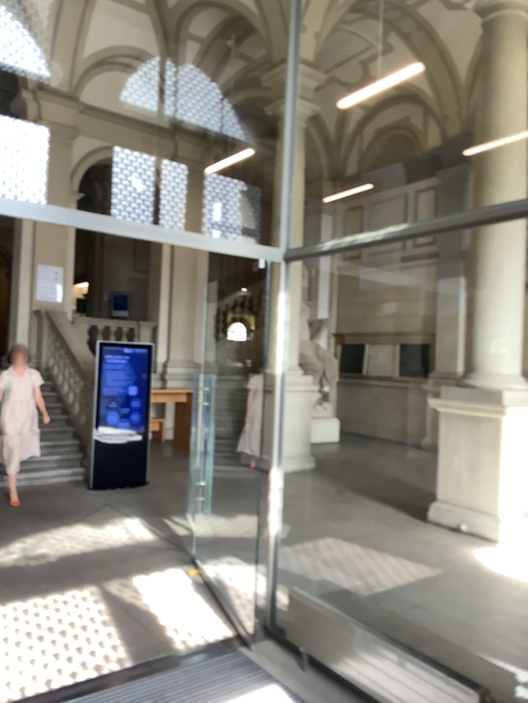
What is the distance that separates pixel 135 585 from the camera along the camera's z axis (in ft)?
13.2

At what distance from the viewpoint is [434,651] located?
334cm

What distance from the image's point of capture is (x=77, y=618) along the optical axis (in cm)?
351

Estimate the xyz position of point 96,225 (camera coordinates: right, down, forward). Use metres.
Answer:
(-0.84, -0.60, 2.89)

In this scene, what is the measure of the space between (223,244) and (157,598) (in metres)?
2.38

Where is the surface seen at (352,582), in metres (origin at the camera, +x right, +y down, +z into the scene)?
(0.67, 1.78, 4.29)

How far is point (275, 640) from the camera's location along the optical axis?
3.39 meters

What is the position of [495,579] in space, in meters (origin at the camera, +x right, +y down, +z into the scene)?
(1.78, 1.81, 4.41)

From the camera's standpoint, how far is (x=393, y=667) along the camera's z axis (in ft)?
8.27

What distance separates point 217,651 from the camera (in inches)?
127

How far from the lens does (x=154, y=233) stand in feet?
10.4

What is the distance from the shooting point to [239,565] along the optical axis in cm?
452

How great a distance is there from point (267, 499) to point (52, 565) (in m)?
1.90

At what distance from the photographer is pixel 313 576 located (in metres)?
4.39
